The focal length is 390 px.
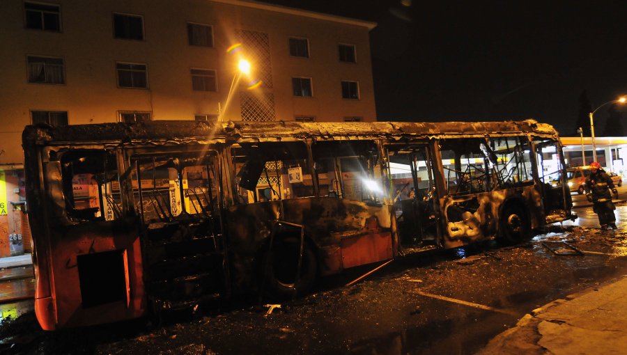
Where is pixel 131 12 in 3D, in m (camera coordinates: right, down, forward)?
(-9.79, -8.89, 20.80)

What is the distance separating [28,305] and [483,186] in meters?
10.5

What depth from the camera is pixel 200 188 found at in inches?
283

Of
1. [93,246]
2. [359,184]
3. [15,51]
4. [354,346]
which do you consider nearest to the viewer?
[354,346]

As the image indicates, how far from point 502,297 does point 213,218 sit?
4560 mm

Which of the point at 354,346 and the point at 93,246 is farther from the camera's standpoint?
the point at 93,246

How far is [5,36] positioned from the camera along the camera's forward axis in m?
18.4

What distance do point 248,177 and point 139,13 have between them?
18.3 meters

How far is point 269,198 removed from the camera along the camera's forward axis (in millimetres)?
6816

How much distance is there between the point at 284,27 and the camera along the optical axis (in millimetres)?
25094

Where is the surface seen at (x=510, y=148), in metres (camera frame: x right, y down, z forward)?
(5.11, -0.75, 10.05)

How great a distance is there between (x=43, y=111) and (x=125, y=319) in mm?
18067

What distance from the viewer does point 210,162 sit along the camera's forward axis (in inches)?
266

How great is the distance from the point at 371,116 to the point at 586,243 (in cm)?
2032

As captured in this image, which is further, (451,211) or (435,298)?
(451,211)

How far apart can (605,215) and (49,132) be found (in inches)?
491

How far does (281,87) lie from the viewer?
81.5 ft

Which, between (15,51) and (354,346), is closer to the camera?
(354,346)

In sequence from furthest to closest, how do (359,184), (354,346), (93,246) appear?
(359,184)
(93,246)
(354,346)

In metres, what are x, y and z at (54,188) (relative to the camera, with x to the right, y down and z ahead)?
(-3.47, 0.15, 5.18)

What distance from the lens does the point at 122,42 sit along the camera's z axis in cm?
2058

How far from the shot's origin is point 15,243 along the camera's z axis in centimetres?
1956

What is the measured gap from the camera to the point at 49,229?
5070mm
